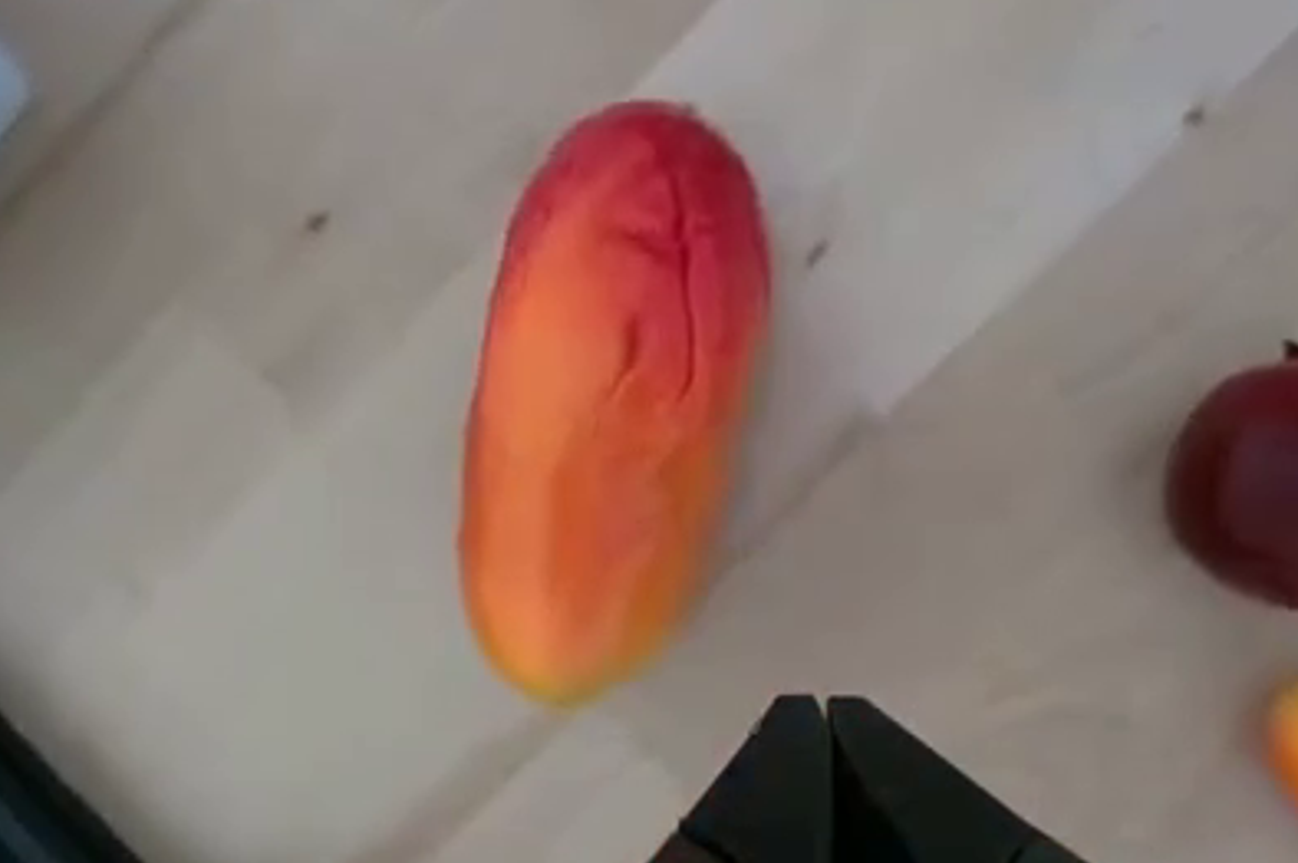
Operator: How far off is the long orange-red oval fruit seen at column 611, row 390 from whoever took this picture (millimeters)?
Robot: 193
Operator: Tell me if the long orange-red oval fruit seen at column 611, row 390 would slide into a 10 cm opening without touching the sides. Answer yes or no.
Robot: Yes.
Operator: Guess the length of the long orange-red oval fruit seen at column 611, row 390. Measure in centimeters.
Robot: 11.6
